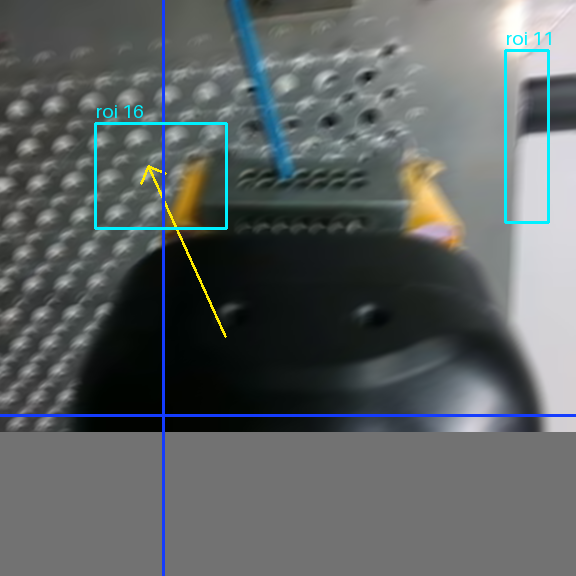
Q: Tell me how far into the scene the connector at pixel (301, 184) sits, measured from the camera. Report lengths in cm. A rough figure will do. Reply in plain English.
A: Relative to the camera, the connector at pixel (301, 184) sits at a depth of 13 cm.
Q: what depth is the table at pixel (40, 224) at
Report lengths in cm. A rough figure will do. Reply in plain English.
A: The camera is separated from the table at pixel (40, 224) by 31 cm.
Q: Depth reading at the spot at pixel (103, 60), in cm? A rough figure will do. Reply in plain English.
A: The distance from the camera to the spot at pixel (103, 60) comes out to 27 cm.
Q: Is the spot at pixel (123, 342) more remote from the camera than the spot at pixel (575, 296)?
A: no
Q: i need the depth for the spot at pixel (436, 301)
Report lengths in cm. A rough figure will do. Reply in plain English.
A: From where the picture was taken, the spot at pixel (436, 301) is about 8 cm away.
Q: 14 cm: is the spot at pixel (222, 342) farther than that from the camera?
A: no
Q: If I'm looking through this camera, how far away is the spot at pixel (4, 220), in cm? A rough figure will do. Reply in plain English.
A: The camera sees the spot at pixel (4, 220) at a depth of 31 cm.
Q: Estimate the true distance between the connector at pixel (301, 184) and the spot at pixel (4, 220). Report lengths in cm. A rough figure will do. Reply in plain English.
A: The vector from the connector at pixel (301, 184) to the spot at pixel (4, 220) has a length of 24 cm.
